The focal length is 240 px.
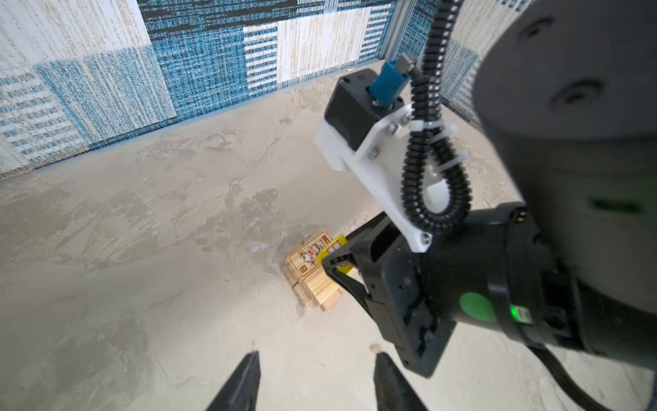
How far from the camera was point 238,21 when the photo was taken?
0.38 metres

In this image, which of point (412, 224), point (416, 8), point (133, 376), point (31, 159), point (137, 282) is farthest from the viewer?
point (416, 8)

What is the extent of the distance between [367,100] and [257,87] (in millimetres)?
439

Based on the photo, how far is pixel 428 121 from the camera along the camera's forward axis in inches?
4.40

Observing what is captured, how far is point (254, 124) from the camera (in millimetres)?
427

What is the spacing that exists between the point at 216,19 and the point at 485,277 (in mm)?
456

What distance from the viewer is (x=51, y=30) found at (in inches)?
10.02

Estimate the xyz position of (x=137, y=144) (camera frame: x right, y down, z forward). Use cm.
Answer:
(-29.0, -8.7, 35.6)

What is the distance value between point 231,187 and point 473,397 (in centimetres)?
38.4

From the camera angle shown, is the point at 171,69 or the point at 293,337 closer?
the point at 293,337

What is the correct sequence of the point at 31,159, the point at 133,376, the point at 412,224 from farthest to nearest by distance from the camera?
the point at 31,159 → the point at 133,376 → the point at 412,224

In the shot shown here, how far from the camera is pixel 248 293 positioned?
0.936 feet

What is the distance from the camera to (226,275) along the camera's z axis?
0.29 metres

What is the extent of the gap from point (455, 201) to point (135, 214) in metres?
0.36

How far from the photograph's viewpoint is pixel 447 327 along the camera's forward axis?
143mm

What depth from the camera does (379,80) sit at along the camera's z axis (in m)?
0.12

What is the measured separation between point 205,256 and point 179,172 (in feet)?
0.44

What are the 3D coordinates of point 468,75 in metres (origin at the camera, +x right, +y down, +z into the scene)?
(0.324, -0.284, 0.578)

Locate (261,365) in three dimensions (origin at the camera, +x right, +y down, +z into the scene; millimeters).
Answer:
(-70, 154, 253)

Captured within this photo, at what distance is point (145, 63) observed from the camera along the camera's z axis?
0.34m

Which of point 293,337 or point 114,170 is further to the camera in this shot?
point 114,170

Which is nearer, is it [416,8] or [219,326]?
[219,326]

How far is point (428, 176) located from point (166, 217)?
32.1 centimetres
